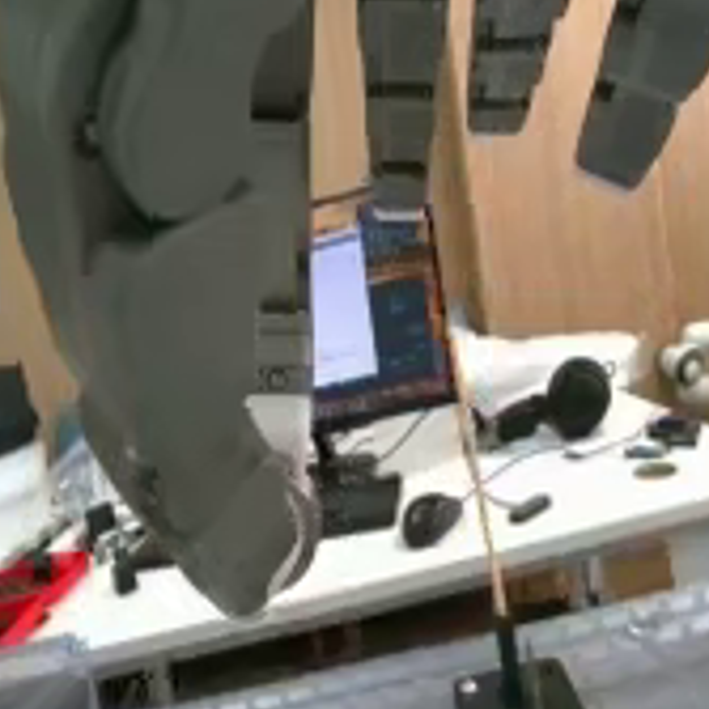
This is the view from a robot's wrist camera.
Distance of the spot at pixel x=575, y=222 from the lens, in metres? 2.494 metres
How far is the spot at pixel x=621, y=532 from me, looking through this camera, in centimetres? 68.9 centimetres
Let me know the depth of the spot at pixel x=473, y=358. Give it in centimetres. 108.3 centimetres
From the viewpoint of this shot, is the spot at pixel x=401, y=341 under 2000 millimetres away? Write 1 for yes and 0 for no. 1
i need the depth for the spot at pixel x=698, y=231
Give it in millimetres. 2561 millimetres
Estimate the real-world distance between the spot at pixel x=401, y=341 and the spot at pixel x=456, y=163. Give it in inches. 70.8 inches
